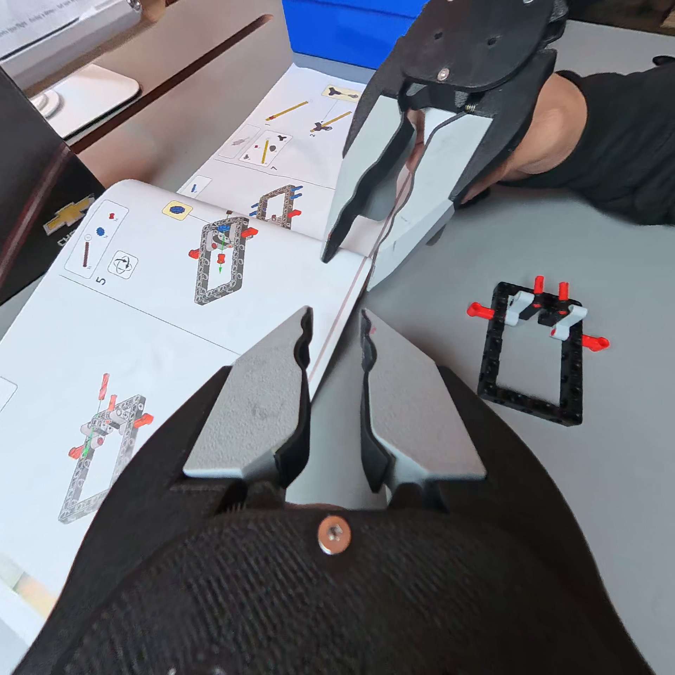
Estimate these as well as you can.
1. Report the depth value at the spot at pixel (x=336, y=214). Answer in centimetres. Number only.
17.9
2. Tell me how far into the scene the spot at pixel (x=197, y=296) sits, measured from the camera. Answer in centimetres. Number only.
18.8
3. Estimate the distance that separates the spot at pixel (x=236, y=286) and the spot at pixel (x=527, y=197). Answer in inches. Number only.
10.2
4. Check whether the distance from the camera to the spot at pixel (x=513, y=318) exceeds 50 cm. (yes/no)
no
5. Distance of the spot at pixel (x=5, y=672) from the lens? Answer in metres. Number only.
0.128
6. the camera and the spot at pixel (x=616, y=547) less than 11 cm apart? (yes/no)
no
